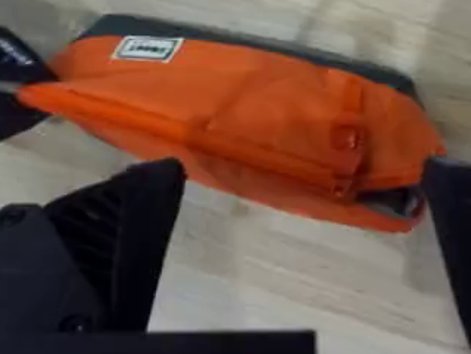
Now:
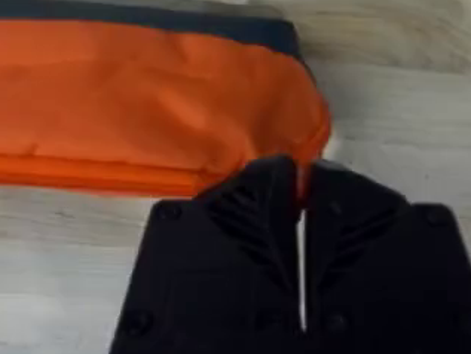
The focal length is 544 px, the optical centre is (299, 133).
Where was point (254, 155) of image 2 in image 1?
[381, 178]
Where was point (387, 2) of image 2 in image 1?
out of view
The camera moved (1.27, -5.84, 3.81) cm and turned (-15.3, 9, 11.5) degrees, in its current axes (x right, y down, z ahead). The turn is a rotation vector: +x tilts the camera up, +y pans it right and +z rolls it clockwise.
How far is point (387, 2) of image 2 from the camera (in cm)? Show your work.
Match in image 1: out of view, so can't triangulate
Depth by eye ~ 27.4 cm
